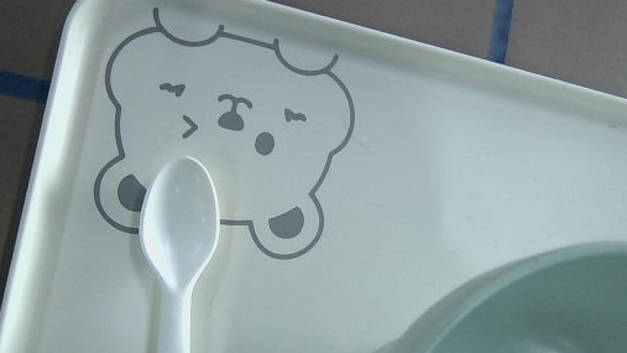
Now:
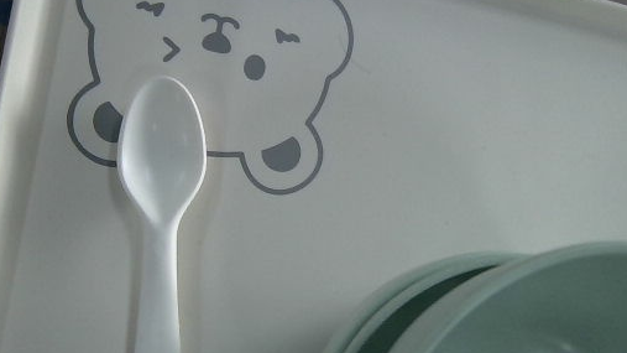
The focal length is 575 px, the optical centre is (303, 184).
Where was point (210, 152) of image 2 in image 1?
[222, 221]
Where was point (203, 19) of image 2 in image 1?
[220, 99]
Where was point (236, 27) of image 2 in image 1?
[249, 107]
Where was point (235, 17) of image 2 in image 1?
[249, 98]
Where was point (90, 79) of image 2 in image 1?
[116, 154]
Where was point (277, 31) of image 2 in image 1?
[286, 111]
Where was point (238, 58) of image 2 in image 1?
[250, 135]
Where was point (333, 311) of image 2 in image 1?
out of view
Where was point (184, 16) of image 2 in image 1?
[203, 97]
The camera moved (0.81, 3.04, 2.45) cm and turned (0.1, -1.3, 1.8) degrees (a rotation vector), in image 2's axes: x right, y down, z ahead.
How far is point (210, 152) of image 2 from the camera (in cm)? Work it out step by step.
Match in image 1: (222, 221)
Lens distortion: small
Without the rotation = (222, 221) rotated by (-0.1, 1.3, -1.8) degrees = (236, 224)
Parallax in y = 224 - 152 = 72 px
Pixels from centre = 224 - 184 = 40 px
Depth = (focal length * move down - pixels from centre * move ahead) / parallax = (575 * 3.04 - 40 * 2.45) / 72 = (1748 - 98) / 72 = 1650 / 72 = 22.9 cm
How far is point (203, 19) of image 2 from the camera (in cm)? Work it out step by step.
Match in image 1: (220, 99)
Lens distortion: small
Without the rotation = (220, 99) rotated by (-0.1, 1.3, -1.8) degrees = (231, 103)
Parallax in y = 103 - 19 = 84 px
Pixels from centre = 103 - 184 = -81 px
Depth = (focal length * move down - pixels from centre * move ahead) / parallax = (575 * 3.04 - (-81) * 2.45) / 84 = (1748 - (-198.45)) / 84 = 1946.45 / 84 = 23.2 cm
